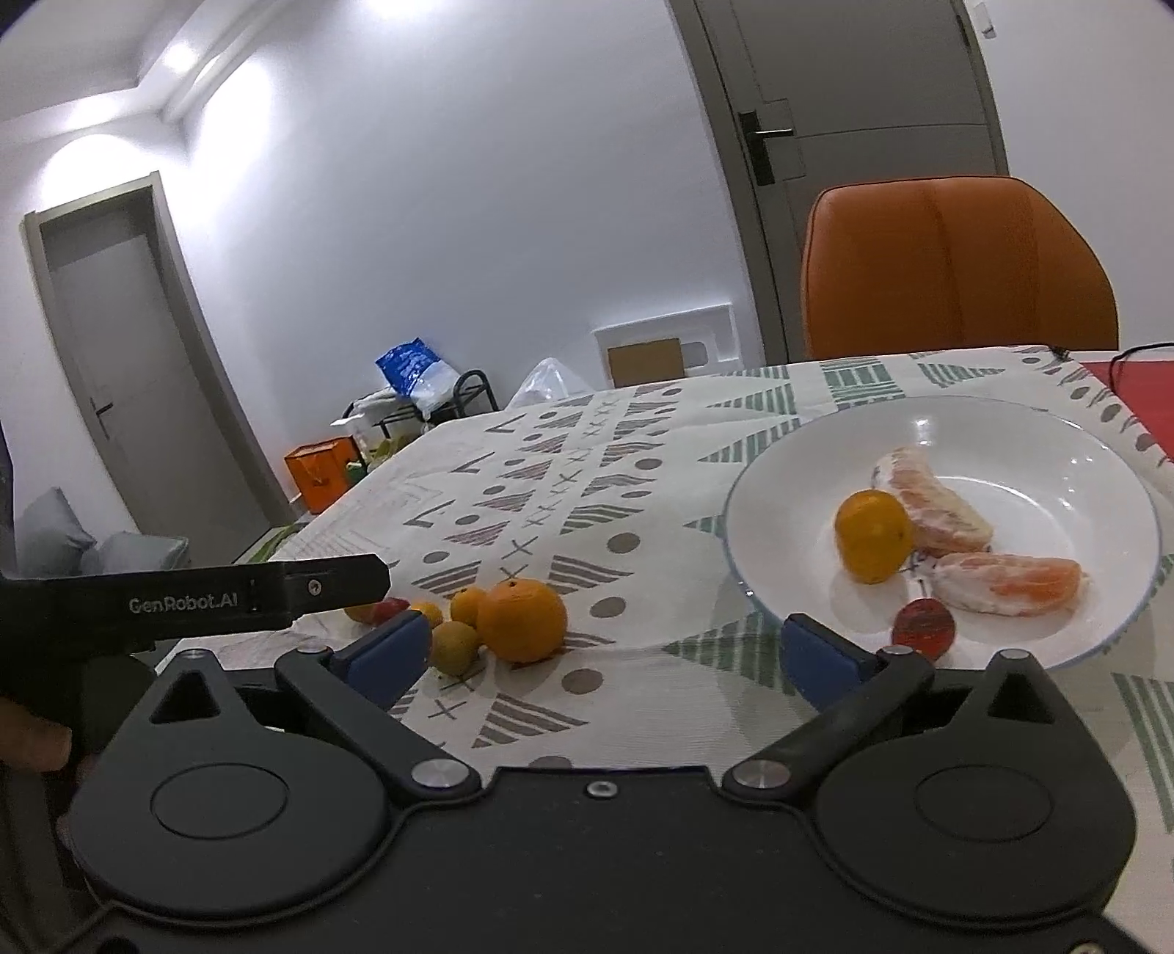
### With columns numbered from the left edge, is the column shift that would bring the white plate at pixel (1054, 492) to the centre negative or positive?
Negative

### If the white plate at pixel (1054, 492) swapped spots with whatever lies at the centre of the frame, would the white plate at pixel (1054, 492) head right or left?
Left

